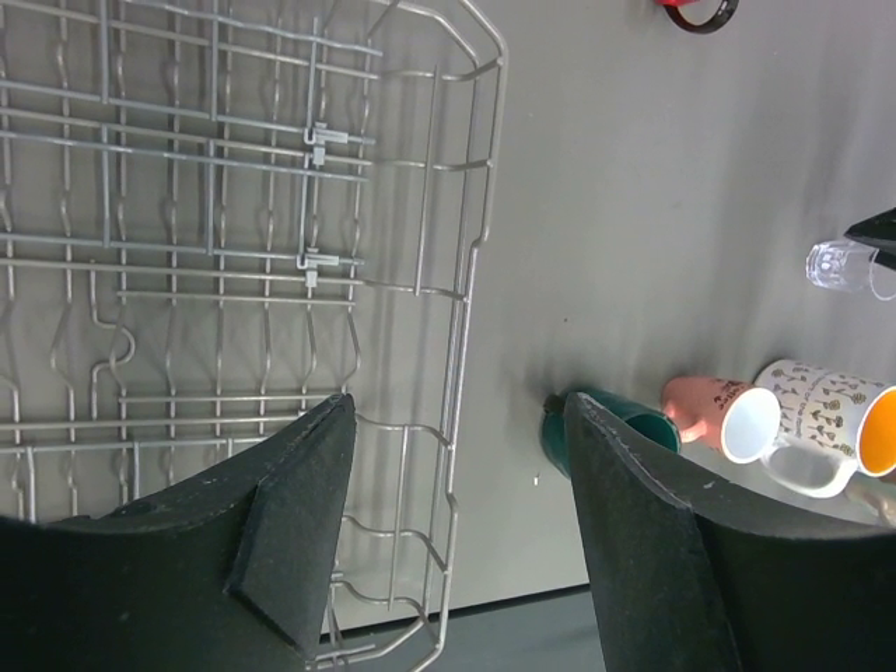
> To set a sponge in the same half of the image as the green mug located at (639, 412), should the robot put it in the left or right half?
right
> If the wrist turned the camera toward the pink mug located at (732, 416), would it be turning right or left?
right
